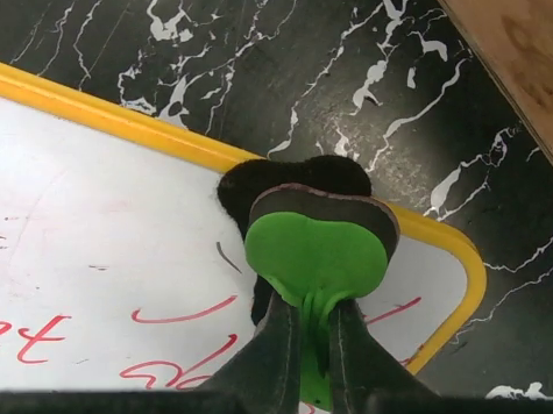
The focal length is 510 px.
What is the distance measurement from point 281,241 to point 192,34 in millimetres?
213

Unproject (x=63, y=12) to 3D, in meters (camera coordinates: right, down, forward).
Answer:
(-0.122, -0.112, 0.309)

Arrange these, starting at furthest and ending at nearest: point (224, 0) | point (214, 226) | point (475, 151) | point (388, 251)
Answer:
point (224, 0) > point (475, 151) > point (214, 226) > point (388, 251)

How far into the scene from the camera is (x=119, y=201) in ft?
0.45

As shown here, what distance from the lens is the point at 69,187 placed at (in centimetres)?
13.6

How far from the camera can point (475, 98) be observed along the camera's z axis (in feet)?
0.89

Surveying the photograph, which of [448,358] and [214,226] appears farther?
[448,358]

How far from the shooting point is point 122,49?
0.30m

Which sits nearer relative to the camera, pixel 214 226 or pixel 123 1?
pixel 214 226

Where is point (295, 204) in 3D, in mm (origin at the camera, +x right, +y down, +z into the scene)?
(5, -1, 119)

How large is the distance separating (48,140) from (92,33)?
0.20m

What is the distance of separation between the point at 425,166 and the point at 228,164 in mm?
175

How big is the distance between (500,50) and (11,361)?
0.852ft

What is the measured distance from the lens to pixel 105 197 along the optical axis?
13.7 centimetres

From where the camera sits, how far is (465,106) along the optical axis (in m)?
0.27

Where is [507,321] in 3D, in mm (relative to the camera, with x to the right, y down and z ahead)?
(130, 64, 269)

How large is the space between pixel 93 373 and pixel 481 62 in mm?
238

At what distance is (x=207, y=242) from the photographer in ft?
0.48

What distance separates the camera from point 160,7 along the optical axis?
0.30 meters

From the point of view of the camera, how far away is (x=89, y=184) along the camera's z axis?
5.32 inches

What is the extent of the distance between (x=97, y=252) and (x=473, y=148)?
0.676 ft

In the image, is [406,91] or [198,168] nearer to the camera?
[198,168]

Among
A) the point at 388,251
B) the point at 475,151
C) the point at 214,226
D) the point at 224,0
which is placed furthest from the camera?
the point at 224,0
